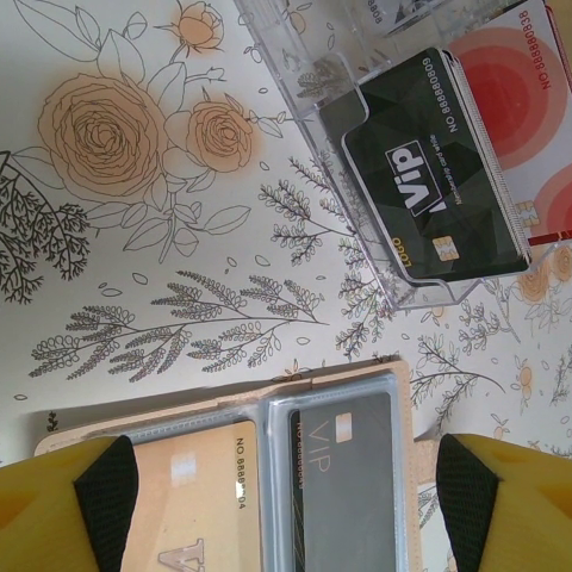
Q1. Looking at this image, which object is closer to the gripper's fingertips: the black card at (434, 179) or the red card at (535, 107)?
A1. the black card

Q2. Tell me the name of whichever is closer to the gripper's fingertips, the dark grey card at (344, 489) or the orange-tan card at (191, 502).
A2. the orange-tan card

